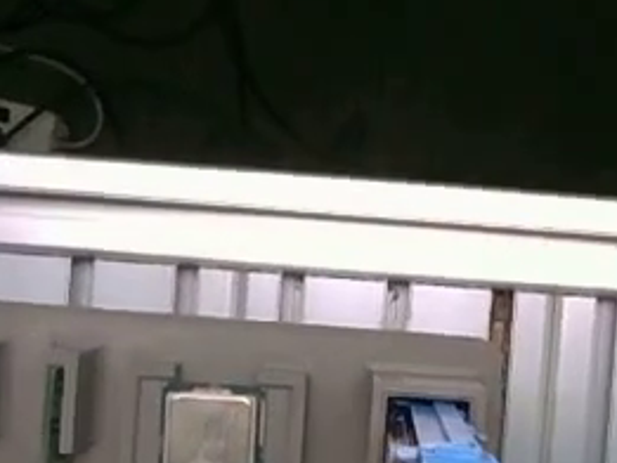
Q1. Let me know the depth of point column 10, row 154.
A. 74.2 centimetres
B. 36.7 centimetres
C. 18.1 centimetres
A1. B

Q2. What's the depth to point column 206, row 445?
A. 33.5 centimetres
B. 56.5 centimetres
A2. A

Q3. Given point column 202, row 133 and point column 530, row 251, return the one farther from the camera.
A. point column 530, row 251
B. point column 202, row 133
A3. B

Q4. What depth would a depth sensor at the camera report for point column 573, row 109?
A. 67.7 centimetres
B. 354.0 centimetres
C. 117.5 centimetres
D. 203.9 centimetres
A4. C

